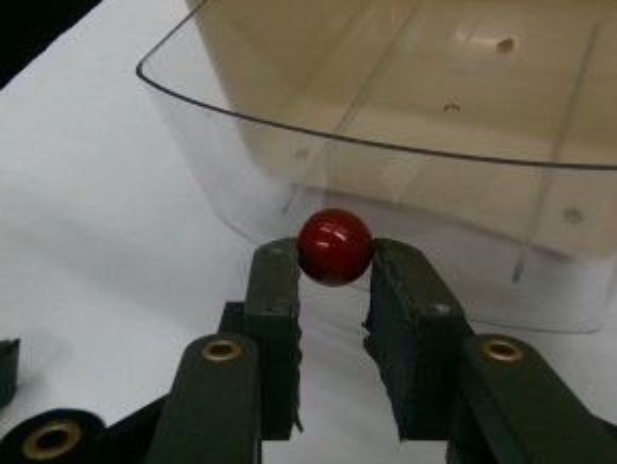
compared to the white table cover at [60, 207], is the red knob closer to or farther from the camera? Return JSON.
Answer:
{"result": "closer"}
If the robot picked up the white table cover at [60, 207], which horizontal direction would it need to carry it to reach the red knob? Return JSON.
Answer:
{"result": "right"}
